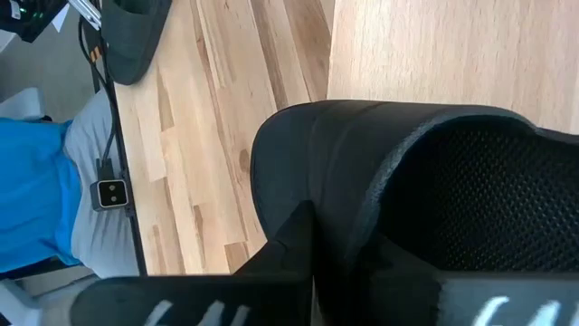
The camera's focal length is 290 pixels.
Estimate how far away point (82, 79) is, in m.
1.94
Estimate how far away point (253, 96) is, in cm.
36.4
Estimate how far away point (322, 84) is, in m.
0.32
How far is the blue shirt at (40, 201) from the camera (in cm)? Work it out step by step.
Real span ~ 35.3 cm
Edge pixels: (40, 123), (40, 260)
Span in the image = 260 - 123 = 137 px
Depth = focal length * real span / span in the image = 290 * 35.3 / 137 = 74.7 cm
